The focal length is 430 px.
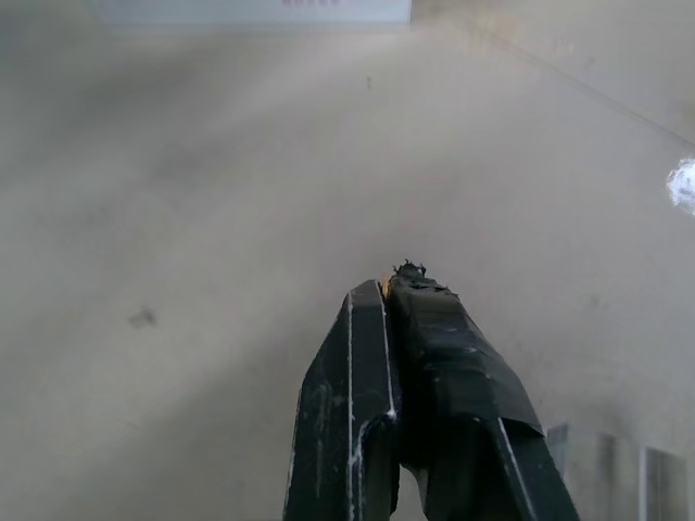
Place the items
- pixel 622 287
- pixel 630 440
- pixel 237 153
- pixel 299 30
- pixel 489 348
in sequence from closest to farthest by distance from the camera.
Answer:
pixel 489 348, pixel 630 440, pixel 622 287, pixel 237 153, pixel 299 30

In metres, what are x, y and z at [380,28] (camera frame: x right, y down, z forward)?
(0.020, -0.119, 0.217)

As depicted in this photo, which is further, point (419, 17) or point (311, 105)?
point (419, 17)

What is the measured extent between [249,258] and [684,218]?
0.555 ft

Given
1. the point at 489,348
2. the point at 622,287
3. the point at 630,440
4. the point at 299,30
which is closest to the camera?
the point at 489,348

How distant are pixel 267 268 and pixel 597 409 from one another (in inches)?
4.58

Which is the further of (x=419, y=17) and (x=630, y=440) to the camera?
(x=419, y=17)

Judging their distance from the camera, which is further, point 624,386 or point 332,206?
point 332,206

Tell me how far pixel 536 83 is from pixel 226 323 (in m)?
0.19

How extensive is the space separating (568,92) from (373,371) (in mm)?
204

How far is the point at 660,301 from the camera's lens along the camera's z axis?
14.6 cm

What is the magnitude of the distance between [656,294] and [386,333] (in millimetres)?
128

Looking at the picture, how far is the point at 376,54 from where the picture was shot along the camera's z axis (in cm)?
22.4

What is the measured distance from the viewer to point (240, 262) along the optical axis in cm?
16.0

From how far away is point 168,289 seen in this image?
156 mm

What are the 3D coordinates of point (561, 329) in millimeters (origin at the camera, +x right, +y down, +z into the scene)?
(74, 23, 142)

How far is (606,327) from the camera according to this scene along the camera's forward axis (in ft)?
0.47

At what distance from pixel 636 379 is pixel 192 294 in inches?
5.88

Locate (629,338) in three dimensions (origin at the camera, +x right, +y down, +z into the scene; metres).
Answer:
(0.095, 0.025, 0.140)

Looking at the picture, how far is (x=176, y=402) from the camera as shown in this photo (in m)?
0.13

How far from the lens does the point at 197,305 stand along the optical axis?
151 millimetres

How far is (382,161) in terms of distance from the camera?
186 mm

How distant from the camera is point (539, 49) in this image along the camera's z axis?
8.82 inches
